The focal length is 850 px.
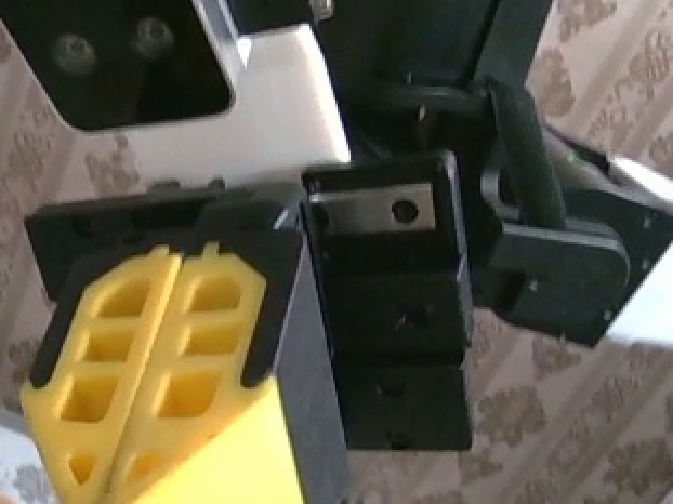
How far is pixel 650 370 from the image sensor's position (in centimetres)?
79.3

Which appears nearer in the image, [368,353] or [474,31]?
[368,353]

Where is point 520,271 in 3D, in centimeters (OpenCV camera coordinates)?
(5.6, 0.6, 26.9)

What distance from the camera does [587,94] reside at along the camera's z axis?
687 mm

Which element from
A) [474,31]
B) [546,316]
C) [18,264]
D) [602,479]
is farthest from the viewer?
[602,479]

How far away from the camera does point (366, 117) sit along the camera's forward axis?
251 mm

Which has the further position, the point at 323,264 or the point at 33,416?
the point at 323,264

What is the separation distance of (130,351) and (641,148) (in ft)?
2.062

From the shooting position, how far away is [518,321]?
0.280 m

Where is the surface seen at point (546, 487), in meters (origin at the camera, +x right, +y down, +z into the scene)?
(0.205, 0.233, 0.849)

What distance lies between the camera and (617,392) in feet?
2.636

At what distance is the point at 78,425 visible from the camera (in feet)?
0.465

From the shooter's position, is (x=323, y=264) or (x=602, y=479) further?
(x=602, y=479)

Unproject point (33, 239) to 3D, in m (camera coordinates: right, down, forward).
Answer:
(-0.073, -0.003, 0.198)

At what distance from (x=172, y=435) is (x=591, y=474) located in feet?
2.564

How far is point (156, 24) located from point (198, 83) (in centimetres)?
1.5

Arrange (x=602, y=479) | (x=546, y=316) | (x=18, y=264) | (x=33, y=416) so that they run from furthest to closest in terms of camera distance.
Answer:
(x=602, y=479)
(x=18, y=264)
(x=546, y=316)
(x=33, y=416)

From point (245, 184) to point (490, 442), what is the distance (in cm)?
67.2

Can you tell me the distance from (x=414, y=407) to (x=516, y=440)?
0.660 meters

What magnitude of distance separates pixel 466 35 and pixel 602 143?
0.487 meters

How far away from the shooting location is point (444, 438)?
7.78 inches

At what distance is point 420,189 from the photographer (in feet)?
0.614

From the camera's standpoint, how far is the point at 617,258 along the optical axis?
274 millimetres
